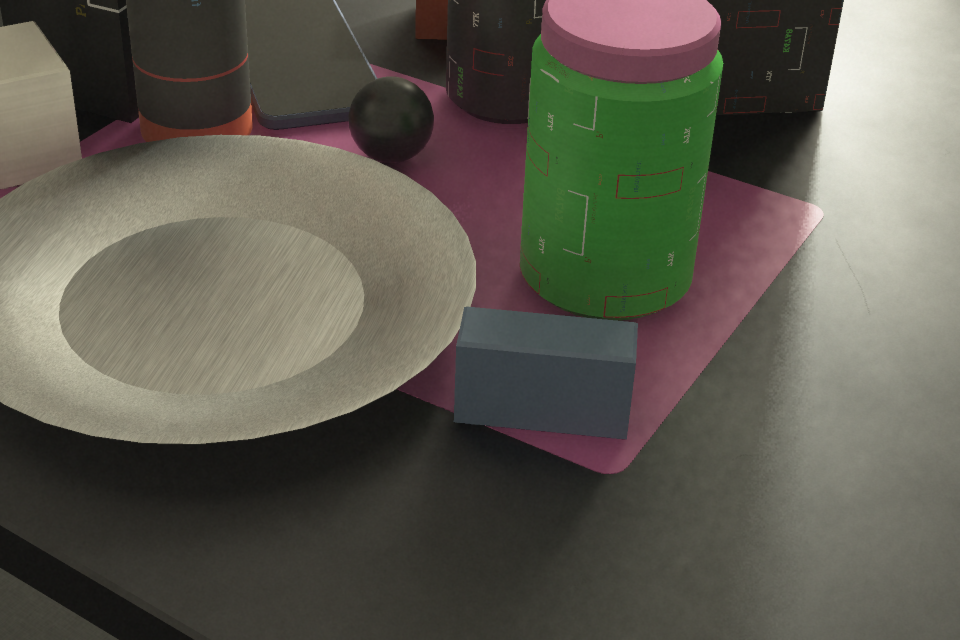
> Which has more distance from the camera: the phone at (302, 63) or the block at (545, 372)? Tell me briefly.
The phone is more distant.
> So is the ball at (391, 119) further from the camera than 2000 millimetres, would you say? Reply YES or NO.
NO.
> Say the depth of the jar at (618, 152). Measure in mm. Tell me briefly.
I'd say 615 millimetres.
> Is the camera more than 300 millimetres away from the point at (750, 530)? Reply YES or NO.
YES.
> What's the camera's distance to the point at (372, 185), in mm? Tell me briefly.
The camera is 724 millimetres from the point at (372, 185).
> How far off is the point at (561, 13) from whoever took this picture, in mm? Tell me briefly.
Approximately 617 millimetres.
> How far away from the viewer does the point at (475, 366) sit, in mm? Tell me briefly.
Depth: 594 millimetres.
